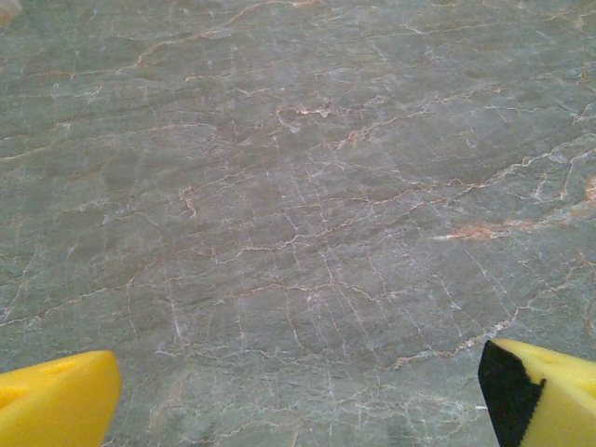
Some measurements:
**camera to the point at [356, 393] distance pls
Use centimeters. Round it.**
Looks like 15 centimeters.

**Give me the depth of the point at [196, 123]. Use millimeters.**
Around 245 millimeters.

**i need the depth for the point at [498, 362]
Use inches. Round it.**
Roughly 3 inches from the viewpoint.

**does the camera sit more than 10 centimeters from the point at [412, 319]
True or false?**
true

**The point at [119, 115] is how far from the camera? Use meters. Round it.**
Close to 0.25 meters.

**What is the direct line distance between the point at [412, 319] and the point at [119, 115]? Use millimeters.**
The distance is about 229 millimeters.

